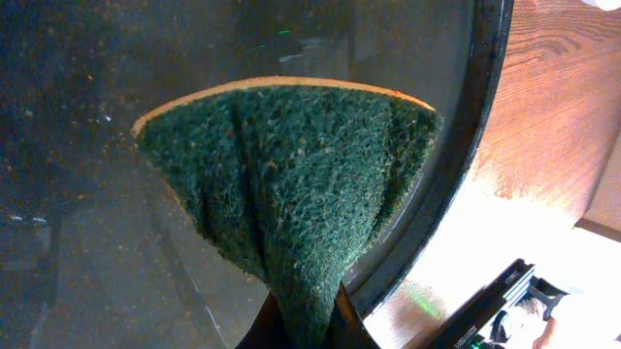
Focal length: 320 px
Does the spot at pixel (216, 24) appear closer to the camera than the green sponge at (292, 184) in this picture?
A) No B) Yes
A) No
Does the spot at pixel (199, 327) appear closer to the camera than the spot at pixel (347, 141) in this picture?
A) No B) Yes
A) No
Does the spot at pixel (47, 156) appear closer to the camera than the spot at pixel (587, 55) in this picture?
A) Yes B) No
A) Yes
Does the spot at pixel (362, 75) appear closer to the camera than the spot at pixel (593, 65) in this picture?
A) Yes B) No
A) Yes
